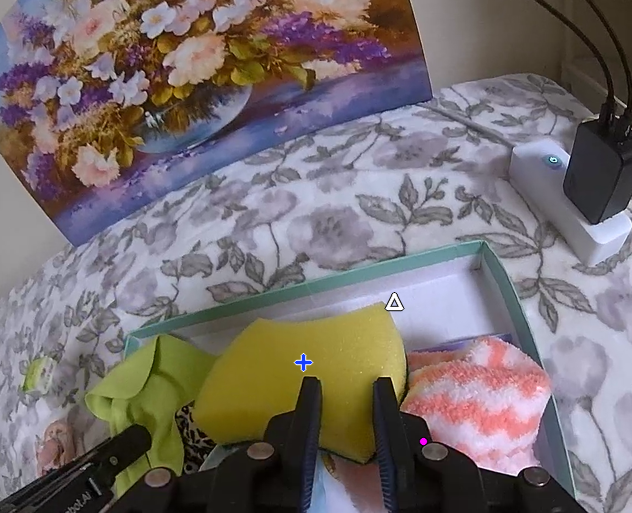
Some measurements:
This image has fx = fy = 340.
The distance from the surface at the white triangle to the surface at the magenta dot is 15 cm.
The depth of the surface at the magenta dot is 7 cm.
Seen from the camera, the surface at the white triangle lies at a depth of 23 cm.
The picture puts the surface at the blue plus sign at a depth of 14 cm.
